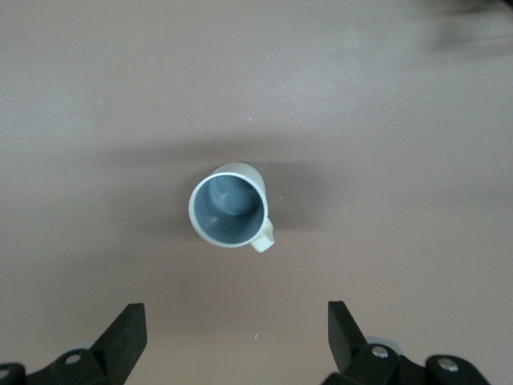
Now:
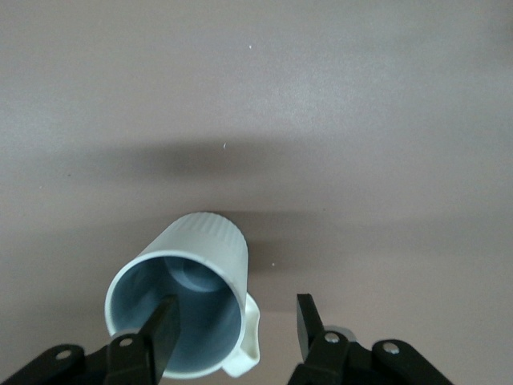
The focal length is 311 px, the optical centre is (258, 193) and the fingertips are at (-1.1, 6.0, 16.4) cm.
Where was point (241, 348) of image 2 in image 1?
[263, 233]
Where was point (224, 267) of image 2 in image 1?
[256, 183]
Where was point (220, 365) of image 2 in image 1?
[249, 241]
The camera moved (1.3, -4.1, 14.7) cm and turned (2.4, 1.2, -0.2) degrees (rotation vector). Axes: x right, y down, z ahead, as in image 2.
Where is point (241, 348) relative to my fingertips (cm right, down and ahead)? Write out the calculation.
In image 1: (263, 233)
Lens distortion: small
With the camera's turn undone = (263, 233) rotated by (-2.4, -1.2, 0.2) degrees = (256, 246)
Parallax in y = 246 - 348 = -102 px
Pixels from centre = 246 - 193 = 53 px
Depth = (focal length × move down - pixels from centre × move ahead) / parallax = (311 × (-4.1) - 53 × 14.7) / (-102) = (-1275.1 - 779.1) / (-102) = -2054.2 / (-102) = 20.1 cm
Right of the camera = (x - centre x) × depth / focal length = (241 - 258) × 20.1 / 311 = -1.1 cm
Down from the camera = (y - centre y) × depth / focal length = (348 - 193) × 20.1 / 311 = 10.0 cm
From the fingertips = (right, down, depth) - fingertips = (-1.1, 10.0, 20.1) - (-1.1, 6.0, 16.4) = (0.0, 4.0, 3.7) cm
Would closing now pinch that exact spot? no
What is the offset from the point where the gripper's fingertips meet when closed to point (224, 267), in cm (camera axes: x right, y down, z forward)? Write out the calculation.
In image 1: (256, 183)
Lens distortion: small
With the camera's turn undone = (256, 183) rotated by (-2.4, -1.2, 0.2) degrees = (249, 196)
Parallax in y = 196 - 267 = -71 px
Pixels from centre = 196 - 193 = 3 px
Depth = (focal length × move down - pixels from centre × move ahead) / parallax = (311 × (-4.1) - 3 × 14.7) / (-71) = (-1275.1 - 44.1) / (-71) = -1319.2 / (-71) = 18.6 cm
Right of the camera = (x - centre x) × depth / focal length = (224 - 258) × 18.6 / 311 = -2.0 cm
Down from the camera = (y - centre y) × depth / focal length = (267 - 193) × 18.6 / 311 = 4.4 cm
From the fingertips = (right, down, depth) - fingertips = (-2.0, 4.4, 18.6) - (-1.1, 6.0, 16.4) = (-0.9, -1.6, 2.2) cm
Would closing now pinch that exact spot? no
